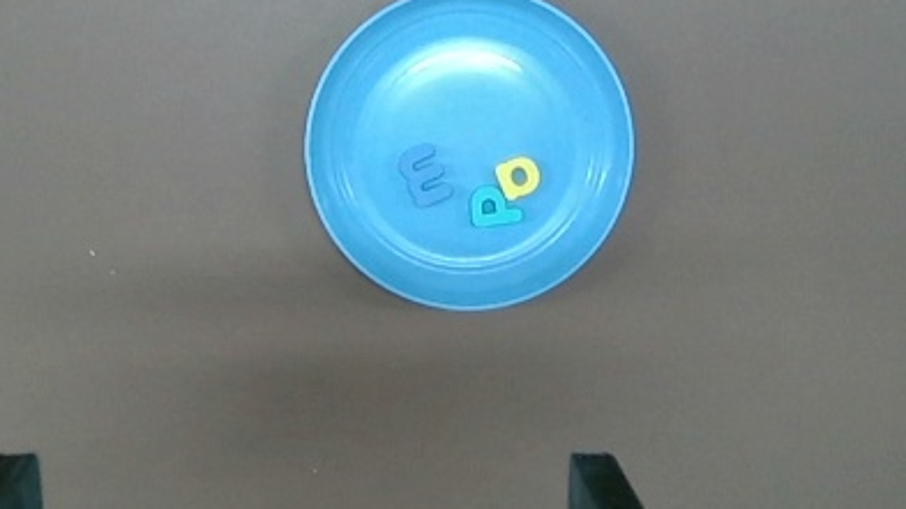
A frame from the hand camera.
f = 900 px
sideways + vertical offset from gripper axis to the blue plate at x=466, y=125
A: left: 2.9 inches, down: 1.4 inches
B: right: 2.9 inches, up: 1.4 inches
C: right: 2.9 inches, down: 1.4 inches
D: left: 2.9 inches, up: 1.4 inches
B: right: 2.9 inches, up: 1.4 inches
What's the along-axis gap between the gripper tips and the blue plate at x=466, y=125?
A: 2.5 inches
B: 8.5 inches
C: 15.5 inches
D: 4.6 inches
C: 15.5 inches
